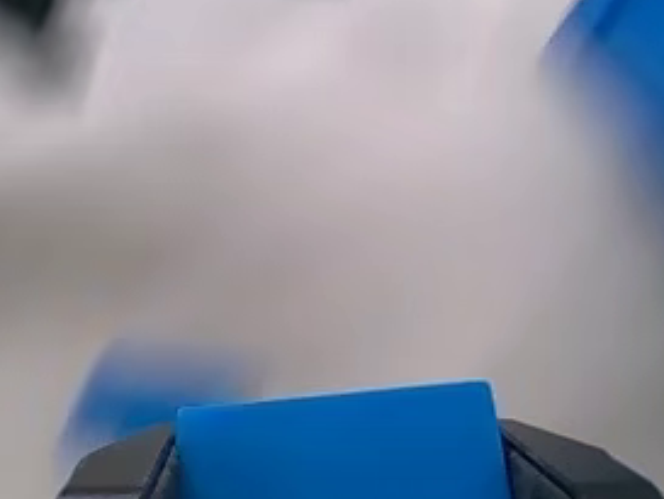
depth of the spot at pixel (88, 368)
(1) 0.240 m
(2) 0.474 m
(1) 0.240 m
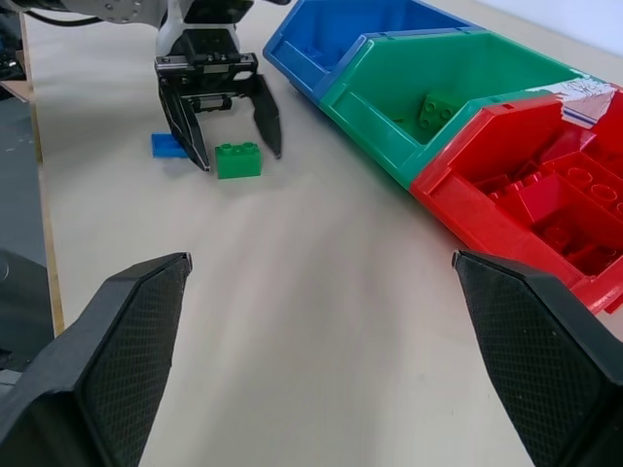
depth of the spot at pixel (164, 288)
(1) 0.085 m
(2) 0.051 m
(1) 0.085 m
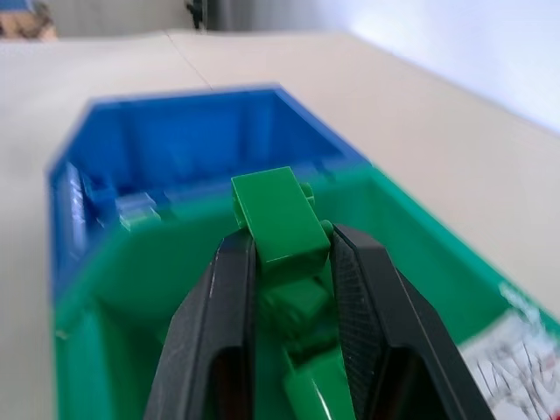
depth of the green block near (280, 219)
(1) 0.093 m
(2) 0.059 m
(1) 0.093 m
